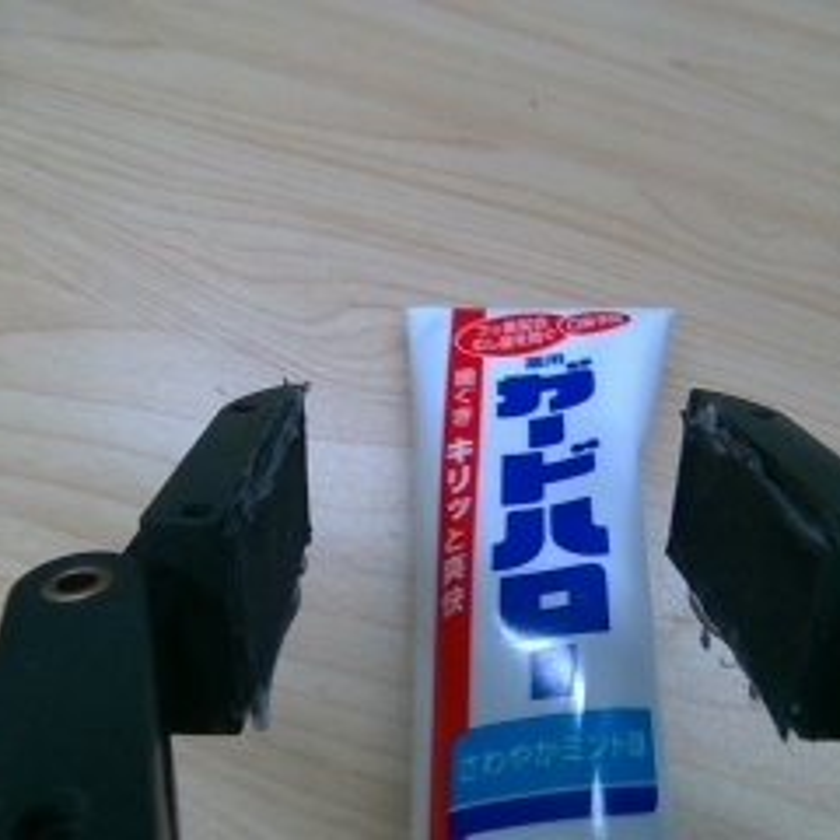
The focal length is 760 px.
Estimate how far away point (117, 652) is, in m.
0.059
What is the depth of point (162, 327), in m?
0.187
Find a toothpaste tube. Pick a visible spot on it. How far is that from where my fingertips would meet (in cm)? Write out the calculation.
Where the fingertips would meet: pixel (489, 463), depth ≈ 11.2 cm
Toothpaste tube: pixel (537, 376), depth ≈ 15.9 cm
Ahead = object depth - fingertip depth = 15.9 - 11.2 = 4.7 cm
Right of the fingertips ≈ 1.4 cm
Down from the fingertips ≈ -1.6 cm
Distance = sqrt(ahead^2 + right^2 + down^2) = sqrt(4.7^2 + 1.4^2 + (-1.6)^2) = 5.2 cm
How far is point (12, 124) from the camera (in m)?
0.219
